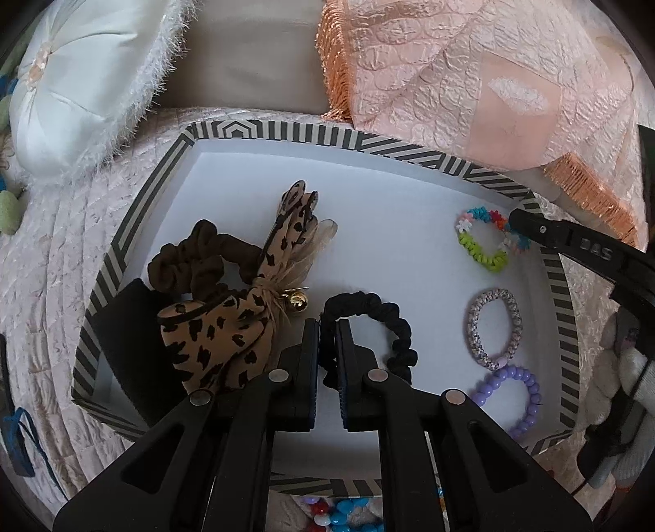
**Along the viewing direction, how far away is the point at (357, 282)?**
6.1 inches

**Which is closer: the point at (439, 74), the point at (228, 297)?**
the point at (228, 297)

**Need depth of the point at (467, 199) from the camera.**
7.9 inches

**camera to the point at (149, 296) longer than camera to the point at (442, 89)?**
no

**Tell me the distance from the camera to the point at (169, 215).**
6.5 inches

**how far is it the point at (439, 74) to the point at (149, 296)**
12.2 inches

